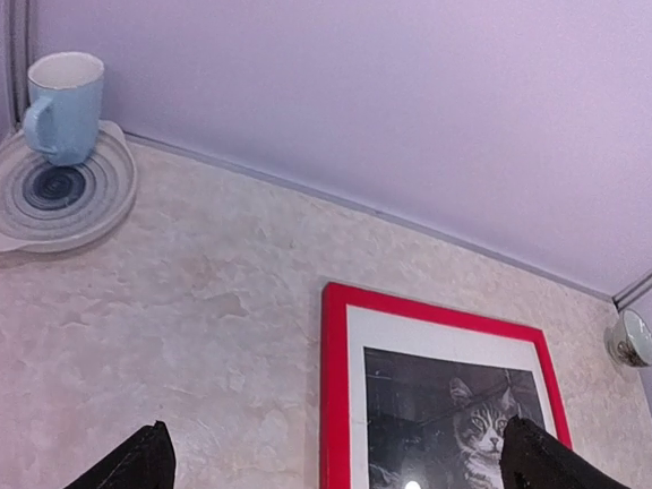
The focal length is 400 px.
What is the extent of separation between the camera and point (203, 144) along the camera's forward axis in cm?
50.8

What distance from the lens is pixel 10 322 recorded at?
27.2 cm

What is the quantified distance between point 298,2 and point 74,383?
1.380 ft

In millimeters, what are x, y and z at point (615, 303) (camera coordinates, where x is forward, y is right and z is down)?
(755, 673, 135)

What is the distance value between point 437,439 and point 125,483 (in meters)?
0.357

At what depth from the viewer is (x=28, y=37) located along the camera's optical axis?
0.364 metres

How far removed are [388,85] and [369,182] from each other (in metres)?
0.149

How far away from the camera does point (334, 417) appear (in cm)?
33.5

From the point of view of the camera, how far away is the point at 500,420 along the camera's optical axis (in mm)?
398

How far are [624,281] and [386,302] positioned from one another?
0.639 metres

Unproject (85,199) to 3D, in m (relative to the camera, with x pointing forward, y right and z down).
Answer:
(0.369, -0.254, -0.048)

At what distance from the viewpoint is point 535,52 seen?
15.26 inches

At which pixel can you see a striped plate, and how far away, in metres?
(46, 195), 0.352 metres

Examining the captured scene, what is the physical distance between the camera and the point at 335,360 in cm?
37.2

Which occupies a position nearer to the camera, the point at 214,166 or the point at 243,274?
the point at 243,274

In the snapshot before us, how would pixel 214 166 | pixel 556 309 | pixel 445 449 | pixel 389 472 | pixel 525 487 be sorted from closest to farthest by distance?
1. pixel 525 487
2. pixel 389 472
3. pixel 445 449
4. pixel 214 166
5. pixel 556 309

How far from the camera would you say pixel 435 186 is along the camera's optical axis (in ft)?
1.797

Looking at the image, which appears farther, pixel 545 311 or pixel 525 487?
pixel 545 311
